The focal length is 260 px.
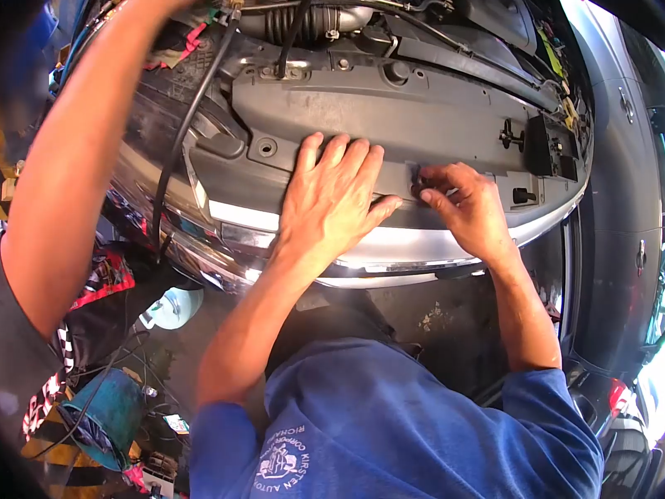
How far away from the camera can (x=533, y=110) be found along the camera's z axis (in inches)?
14.23

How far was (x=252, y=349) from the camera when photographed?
0.254 metres

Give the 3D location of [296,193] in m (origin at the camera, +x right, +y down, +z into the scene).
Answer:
(-0.035, -0.055, 0.245)

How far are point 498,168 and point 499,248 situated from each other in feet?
0.801

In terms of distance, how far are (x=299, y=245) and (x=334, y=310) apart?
43.5 cm

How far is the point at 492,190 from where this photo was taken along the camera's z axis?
9.08 inches

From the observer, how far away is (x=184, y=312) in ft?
2.828

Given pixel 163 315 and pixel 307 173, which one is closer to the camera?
pixel 307 173

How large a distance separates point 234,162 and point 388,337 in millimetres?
467

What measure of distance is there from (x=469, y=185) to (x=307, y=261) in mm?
185

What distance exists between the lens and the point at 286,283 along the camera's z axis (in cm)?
24.8

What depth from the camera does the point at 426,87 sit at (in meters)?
0.293

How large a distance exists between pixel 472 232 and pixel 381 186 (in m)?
0.115

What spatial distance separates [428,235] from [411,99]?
0.218 meters

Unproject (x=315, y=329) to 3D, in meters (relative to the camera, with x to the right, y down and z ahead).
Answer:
(-0.042, 0.184, 0.568)

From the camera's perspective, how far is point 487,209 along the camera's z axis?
0.229m

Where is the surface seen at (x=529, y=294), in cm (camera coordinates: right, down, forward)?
(23.9, 5.6, 23.8)

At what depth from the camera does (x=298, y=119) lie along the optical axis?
0.269m

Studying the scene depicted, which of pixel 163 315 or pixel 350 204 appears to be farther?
pixel 163 315

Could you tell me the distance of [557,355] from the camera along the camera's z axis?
0.745 feet
